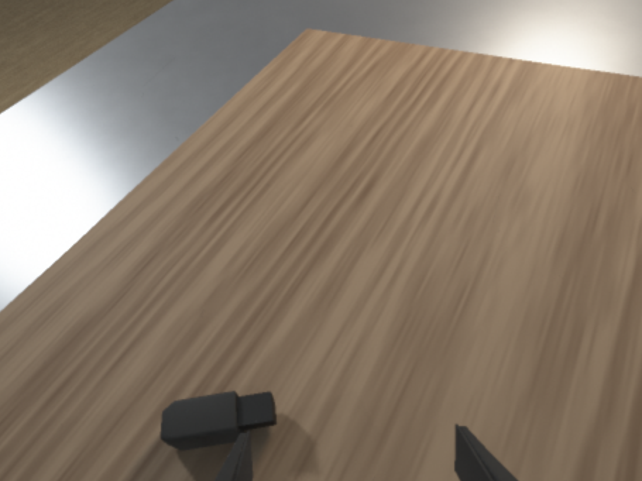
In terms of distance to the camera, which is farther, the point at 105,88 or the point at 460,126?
the point at 105,88

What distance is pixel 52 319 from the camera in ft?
0.820

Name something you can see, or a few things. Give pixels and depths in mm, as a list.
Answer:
- plug (215,419): 187 mm

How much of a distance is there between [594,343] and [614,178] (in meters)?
0.124

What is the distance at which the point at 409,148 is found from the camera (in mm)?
322

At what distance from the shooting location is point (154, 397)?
213mm

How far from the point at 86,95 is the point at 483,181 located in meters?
0.368

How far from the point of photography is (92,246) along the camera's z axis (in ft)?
0.940

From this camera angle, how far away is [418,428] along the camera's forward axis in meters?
0.193

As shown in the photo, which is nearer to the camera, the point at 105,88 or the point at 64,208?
the point at 64,208

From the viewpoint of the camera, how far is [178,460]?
0.191m

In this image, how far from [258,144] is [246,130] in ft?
0.076

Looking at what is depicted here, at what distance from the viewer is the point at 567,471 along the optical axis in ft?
0.580

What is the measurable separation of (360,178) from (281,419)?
170 mm

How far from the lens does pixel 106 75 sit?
0.447 m

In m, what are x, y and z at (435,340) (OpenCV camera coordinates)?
(0.057, 0.051, 0.221)

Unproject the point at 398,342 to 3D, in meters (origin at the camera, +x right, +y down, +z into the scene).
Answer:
(0.039, 0.052, 0.222)
